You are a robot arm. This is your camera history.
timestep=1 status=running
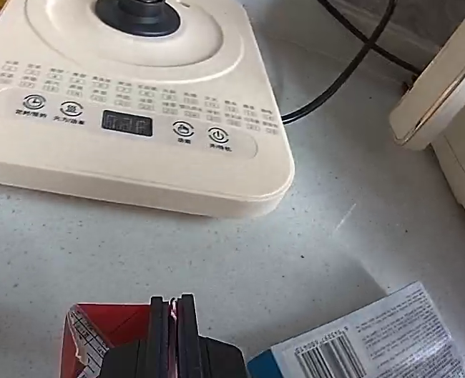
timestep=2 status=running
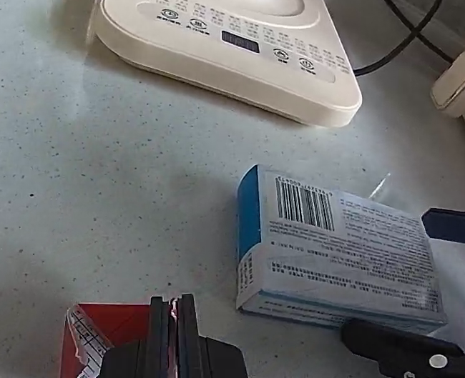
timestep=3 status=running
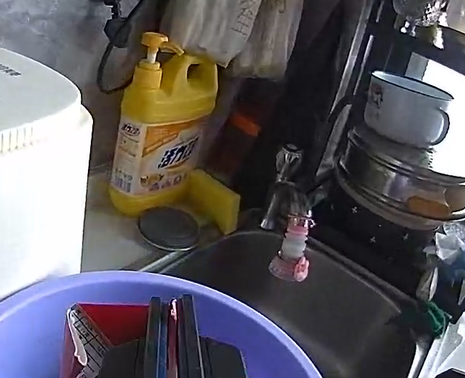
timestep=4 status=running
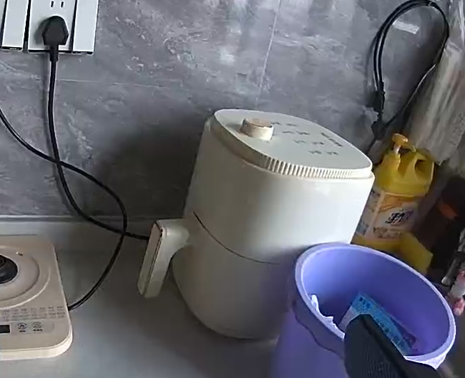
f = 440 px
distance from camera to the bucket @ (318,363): 40.4 centimeters
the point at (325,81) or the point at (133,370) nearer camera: the point at (133,370)
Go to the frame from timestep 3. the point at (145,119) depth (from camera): 50.9 centimeters
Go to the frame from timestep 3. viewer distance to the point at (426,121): 60.6 centimeters
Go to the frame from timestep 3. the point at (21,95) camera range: 22.0 centimeters
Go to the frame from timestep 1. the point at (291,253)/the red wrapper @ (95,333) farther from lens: the point at (291,253)
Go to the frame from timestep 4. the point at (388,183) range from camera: 78.3 centimeters
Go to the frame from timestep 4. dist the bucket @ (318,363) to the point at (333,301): 14.5 centimeters
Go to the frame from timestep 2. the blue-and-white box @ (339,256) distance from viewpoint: 18.4 centimeters
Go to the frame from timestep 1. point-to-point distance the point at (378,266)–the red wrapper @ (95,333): 17.8 centimeters
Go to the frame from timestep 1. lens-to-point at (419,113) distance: 28.5 centimeters
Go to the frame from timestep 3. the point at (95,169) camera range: 57.1 centimeters
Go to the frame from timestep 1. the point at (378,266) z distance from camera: 24.4 centimeters
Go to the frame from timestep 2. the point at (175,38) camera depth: 22.8 centimeters
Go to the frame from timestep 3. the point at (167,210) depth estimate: 59.6 centimeters
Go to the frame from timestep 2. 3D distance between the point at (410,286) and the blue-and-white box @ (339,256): 4.3 centimeters
